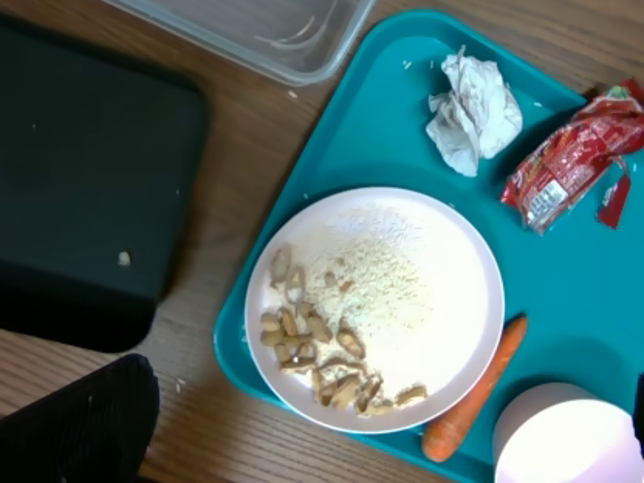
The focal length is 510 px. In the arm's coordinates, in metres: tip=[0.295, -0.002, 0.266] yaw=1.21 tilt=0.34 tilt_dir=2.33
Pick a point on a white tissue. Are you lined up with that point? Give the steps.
White tissue: at (474, 127)
Going straight down, the gripper lands at: (339, 197)
Offset right in the picture ~ 0.087 m
Offset up in the picture ~ 0.048 m
Picture right, in the arm's axes = (cos(yaw), sin(yaw)) = (cos(1.21), sin(1.21)) = (0.353, 0.936)
Picture up, in the arm's axes = (-sin(yaw), cos(yaw)) = (-0.936, 0.353)
Move = offset right * picture right + offset up * picture up = 0.087 * (0.353, 0.936) + 0.048 * (-0.936, 0.353) = (-0.014, 0.098) m
Goal = tip + move = (0.295, -0.002) + (-0.014, 0.098) = (0.281, 0.096) m
Length of the move = sqrt((-0.014)**2 + 0.098**2) = 0.099 m
Lined up (within 0.02 m)? 0.099 >= 0.02, so no
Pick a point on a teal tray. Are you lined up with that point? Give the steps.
Teal tray: at (615, 288)
Going straight down, the gripper lands at: (339, 197)
Offset right in the picture ~ 0.219 m
Offset up in the picture ~ -0.078 m
Picture right, in the arm's axes = (cos(yaw), sin(yaw)) = (cos(1.21), sin(1.21)) = (0.353, 0.936)
Picture up, in the arm's axes = (-sin(yaw), cos(yaw)) = (-0.936, 0.353)
Move = offset right * picture right + offset up * picture up = 0.219 * (0.353, 0.936) + (-0.078) * (-0.936, 0.353) = (0.150, 0.177) m
Goal = tip + move = (0.295, -0.002) + (0.150, 0.177) = (0.445, 0.175) m
Length of the move = sqrt(0.150**2 + 0.177**2) = 0.232 m
Lined up (within 0.02 m)? 0.232 >= 0.02, so no
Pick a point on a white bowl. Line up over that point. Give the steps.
White bowl: at (452, 251)
Going straight down, the gripper lands at: (339, 197)
Offset right in the picture ~ 0.082 m
Offset up in the picture ~ -0.042 m
Picture right, in the arm's axes = (cos(yaw), sin(yaw)) = (cos(1.21), sin(1.21)) = (0.353, 0.936)
Picture up, in the arm's axes = (-sin(yaw), cos(yaw)) = (-0.936, 0.353)
Move = offset right * picture right + offset up * picture up = 0.082 * (0.353, 0.936) + (-0.042) * (-0.936, 0.353) = (0.068, 0.062) m
Goal = tip + move = (0.295, -0.002) + (0.068, 0.062) = (0.363, 0.060) m
Length of the move = sqrt(0.068**2 + 0.062**2) = 0.092 m
Already lined up (within 0.02 m)? 0.092 >= 0.02, so no
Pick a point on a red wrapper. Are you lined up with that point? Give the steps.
Red wrapper: at (610, 127)
Going straight down, the gripper lands at: (339, 197)
Offset right in the picture ~ 0.189 m
Offset up in the picture ~ 0.049 m
Picture right, in the arm's axes = (cos(yaw), sin(yaw)) = (cos(1.21), sin(1.21)) = (0.353, 0.936)
Picture up, in the arm's axes = (-sin(yaw), cos(yaw)) = (-0.936, 0.353)
Move = offset right * picture right + offset up * picture up = 0.189 * (0.353, 0.936) + 0.049 * (-0.936, 0.353) = (0.021, 0.194) m
Goal = tip + move = (0.295, -0.002) + (0.021, 0.194) = (0.316, 0.192) m
Length of the move = sqrt(0.021**2 + 0.194**2) = 0.195 m
Lined up (within 0.02 m)? 0.195 >= 0.02, so no
